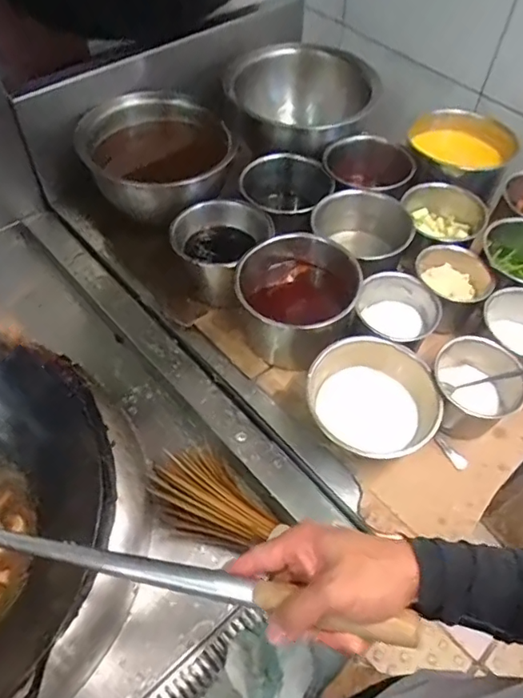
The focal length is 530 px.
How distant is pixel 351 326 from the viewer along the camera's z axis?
0.744m

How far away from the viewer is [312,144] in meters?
0.971

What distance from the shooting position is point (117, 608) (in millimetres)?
618

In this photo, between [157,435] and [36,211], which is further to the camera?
[36,211]

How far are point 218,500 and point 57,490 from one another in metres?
0.209

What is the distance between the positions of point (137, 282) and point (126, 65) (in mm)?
445

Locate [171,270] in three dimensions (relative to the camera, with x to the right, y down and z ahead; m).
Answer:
(-0.149, -0.129, 0.880)

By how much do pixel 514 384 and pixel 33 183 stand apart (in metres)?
0.866

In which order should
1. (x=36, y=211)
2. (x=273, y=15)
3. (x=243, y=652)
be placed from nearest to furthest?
(x=243, y=652)
(x=36, y=211)
(x=273, y=15)

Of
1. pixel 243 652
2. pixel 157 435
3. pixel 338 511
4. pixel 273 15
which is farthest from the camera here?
pixel 273 15

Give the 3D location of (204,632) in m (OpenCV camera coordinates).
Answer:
(-0.071, 0.354, 0.662)

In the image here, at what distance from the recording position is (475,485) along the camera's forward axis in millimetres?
689

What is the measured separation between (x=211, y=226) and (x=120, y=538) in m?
0.483

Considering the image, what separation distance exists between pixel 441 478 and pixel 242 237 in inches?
18.48

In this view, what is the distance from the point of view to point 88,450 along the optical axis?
0.668m

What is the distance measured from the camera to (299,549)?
40.7 centimetres

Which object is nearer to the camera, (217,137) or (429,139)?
(217,137)

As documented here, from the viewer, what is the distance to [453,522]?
0.667m

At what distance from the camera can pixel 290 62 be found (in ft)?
3.358

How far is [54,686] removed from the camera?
56.9cm

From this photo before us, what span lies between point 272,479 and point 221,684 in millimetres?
249

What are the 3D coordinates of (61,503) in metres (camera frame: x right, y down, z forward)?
(-0.258, 0.200, 0.685)

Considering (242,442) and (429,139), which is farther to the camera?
(429,139)
